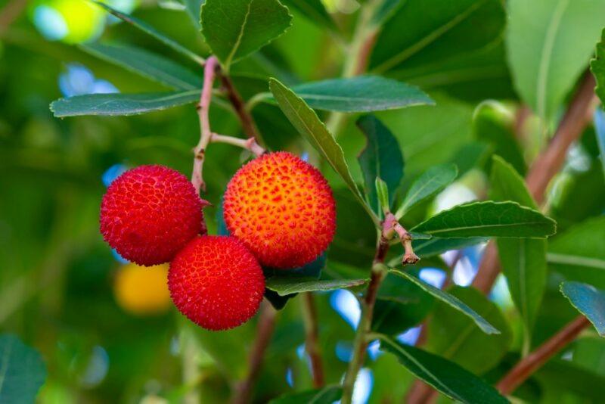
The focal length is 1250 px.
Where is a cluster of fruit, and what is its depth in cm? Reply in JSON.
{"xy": [237, 260], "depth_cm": 25.3}
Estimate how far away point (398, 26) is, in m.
0.345
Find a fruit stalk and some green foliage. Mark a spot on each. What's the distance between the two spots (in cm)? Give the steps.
Fruit stalk: pixel (203, 122), depth ~ 27.3 cm
Green foliage: pixel (488, 222), depth ~ 24.8 cm
Gap in the image plane ~ 6.2 cm
Depth gap = 27.3 - 24.8 = 2.5 cm
Total distance = sqrt(gap in the image plane**2 + depth gap**2) = sqrt(6.2**2 + 2.5**2) = 6.7 cm
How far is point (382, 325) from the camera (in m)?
0.293
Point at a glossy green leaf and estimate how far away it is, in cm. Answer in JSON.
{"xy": [519, 250], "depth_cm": 29.5}
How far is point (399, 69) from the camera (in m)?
0.361
